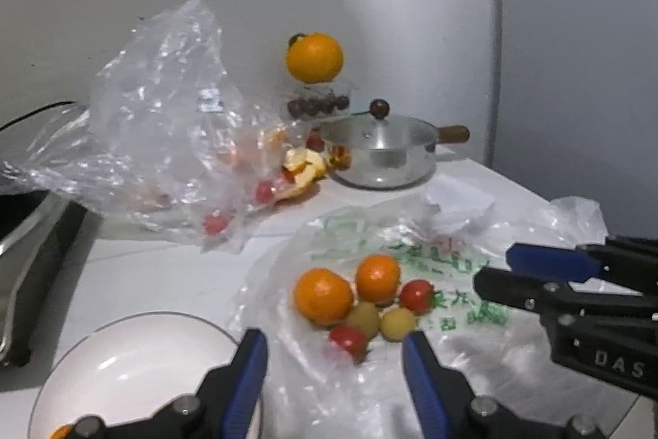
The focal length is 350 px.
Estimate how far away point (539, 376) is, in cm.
20.0
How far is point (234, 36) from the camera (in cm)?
52.4
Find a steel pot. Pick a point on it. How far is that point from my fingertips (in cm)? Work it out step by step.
Where the fingertips would meet: at (331, 342), depth ~ 13.1 cm
Steel pot: at (377, 151), depth ~ 41.2 cm
Ahead = object depth - fingertip depth = 41.2 - 13.1 = 28.1 cm
Right of the fingertips ~ 5.6 cm
Down from the fingertips ~ -15.9 cm
Distance = sqrt(ahead**2 + right**2 + down**2) = sqrt(28.1**2 + 5.6**2 + (-15.9)**2) = 32.8 cm
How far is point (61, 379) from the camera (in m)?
0.187
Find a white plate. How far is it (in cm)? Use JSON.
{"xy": [143, 361], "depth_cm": 22.6}
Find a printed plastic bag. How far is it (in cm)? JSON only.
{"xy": [169, 151], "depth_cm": 32.8}
